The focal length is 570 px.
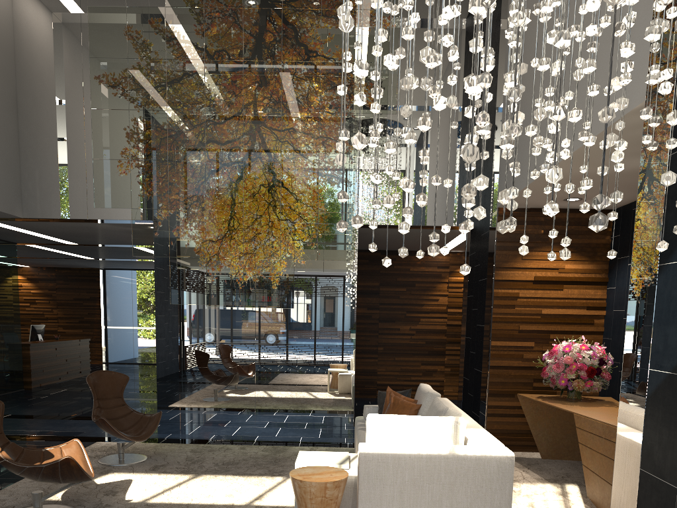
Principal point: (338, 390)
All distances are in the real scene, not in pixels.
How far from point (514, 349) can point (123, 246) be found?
7.88m

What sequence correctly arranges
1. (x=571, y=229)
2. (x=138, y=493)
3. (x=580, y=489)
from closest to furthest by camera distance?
(x=138, y=493), (x=580, y=489), (x=571, y=229)

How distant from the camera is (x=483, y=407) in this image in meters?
6.81

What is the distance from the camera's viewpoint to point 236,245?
6.93m

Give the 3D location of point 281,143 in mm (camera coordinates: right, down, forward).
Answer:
(-671, -2931, 6764)

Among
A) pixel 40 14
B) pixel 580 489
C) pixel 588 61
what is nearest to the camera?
pixel 588 61

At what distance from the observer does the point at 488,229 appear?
6753mm

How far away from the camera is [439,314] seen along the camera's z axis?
10.8m

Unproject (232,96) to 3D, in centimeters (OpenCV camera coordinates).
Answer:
(-125, -346, 670)

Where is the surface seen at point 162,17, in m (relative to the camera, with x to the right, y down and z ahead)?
(-2.04, -4.33, 6.61)

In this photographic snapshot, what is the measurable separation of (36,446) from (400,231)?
5803 millimetres

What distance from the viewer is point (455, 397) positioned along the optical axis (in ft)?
36.1

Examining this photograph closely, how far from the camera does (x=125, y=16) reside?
21.7 feet

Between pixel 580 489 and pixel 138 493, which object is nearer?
pixel 138 493

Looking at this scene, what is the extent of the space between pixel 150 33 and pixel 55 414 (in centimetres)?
534

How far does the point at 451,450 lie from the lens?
378 centimetres

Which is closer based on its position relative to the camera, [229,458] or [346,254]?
[229,458]

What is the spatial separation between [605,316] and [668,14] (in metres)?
5.28

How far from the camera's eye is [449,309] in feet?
35.3

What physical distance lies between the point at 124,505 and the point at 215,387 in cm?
364

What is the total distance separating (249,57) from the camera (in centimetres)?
665

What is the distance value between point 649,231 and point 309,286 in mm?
5220

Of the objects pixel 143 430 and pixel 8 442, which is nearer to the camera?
pixel 8 442
